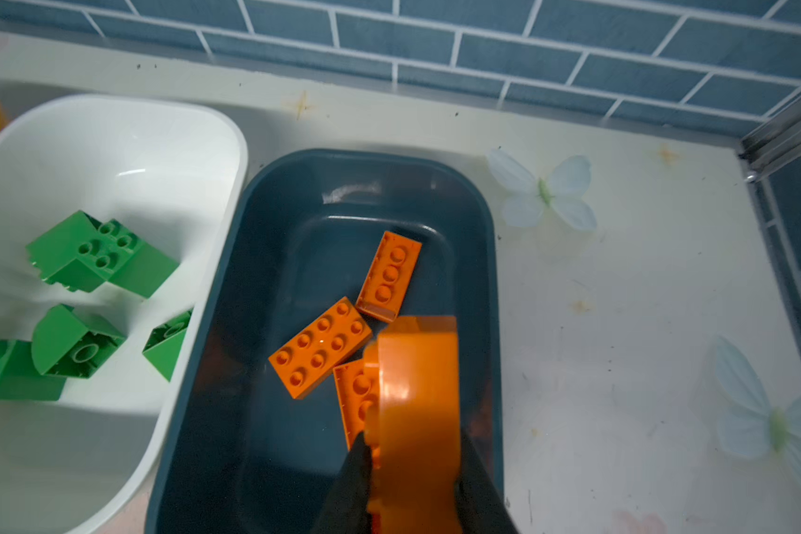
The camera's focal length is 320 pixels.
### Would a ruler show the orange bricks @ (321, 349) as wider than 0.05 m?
Nope.

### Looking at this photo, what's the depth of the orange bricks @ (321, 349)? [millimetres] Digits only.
215

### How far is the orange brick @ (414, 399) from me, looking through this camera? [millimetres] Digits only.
74

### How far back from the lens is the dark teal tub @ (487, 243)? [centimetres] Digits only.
20.4

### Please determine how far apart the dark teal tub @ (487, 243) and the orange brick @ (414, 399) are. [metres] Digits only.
0.146

